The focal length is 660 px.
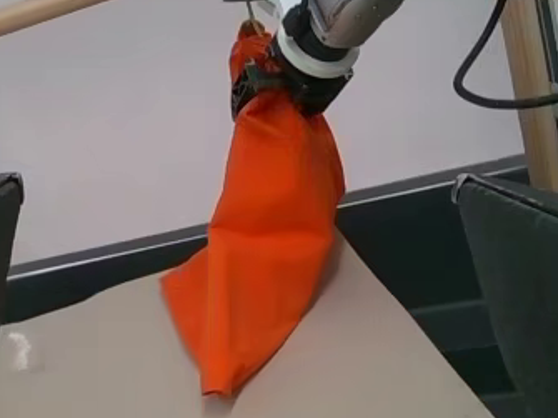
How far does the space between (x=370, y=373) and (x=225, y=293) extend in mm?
132

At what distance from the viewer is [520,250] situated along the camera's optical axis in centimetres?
9.6

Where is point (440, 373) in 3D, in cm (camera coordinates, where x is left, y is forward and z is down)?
(-10.7, 47.2, 11.1)

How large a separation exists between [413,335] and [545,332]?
44.0cm

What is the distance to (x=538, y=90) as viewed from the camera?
0.645 m

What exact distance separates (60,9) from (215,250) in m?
0.289

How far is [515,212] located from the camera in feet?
0.318

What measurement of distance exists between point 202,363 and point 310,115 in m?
0.235

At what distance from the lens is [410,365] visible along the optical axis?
1.601 feet

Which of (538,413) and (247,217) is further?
(247,217)

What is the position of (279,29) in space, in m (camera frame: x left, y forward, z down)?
(0.000, 0.525, -0.145)

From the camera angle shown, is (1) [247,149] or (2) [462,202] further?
(1) [247,149]

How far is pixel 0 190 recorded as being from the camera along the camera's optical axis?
3.68 inches

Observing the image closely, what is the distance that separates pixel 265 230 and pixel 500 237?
0.482 meters

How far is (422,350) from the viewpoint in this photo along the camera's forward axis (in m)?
0.500

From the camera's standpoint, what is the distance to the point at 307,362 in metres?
0.525

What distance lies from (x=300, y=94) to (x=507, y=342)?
1.558ft

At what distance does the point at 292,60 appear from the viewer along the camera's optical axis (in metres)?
0.524

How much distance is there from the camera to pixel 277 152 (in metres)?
0.577

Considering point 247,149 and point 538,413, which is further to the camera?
point 247,149

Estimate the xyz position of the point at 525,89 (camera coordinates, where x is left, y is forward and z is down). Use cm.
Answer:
(-22.8, 64.7, -11.4)
